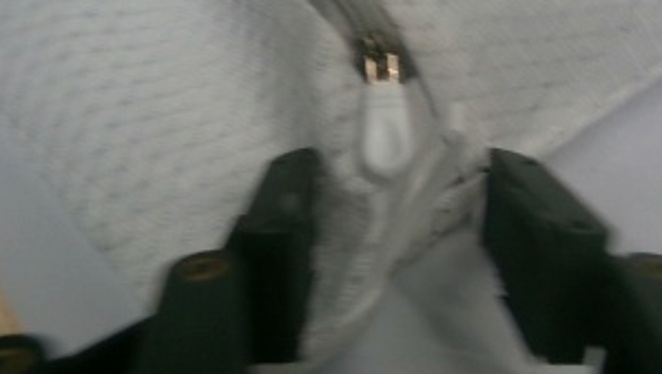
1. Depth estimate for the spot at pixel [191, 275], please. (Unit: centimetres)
Around 6.9 cm.
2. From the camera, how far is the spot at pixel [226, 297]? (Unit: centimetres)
Around 6.5 cm.
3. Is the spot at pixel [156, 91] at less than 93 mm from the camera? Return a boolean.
False
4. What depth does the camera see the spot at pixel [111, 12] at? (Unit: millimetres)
Around 135 mm.
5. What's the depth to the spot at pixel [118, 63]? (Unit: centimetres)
Around 12.9 cm.
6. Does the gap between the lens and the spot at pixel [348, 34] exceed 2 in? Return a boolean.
True
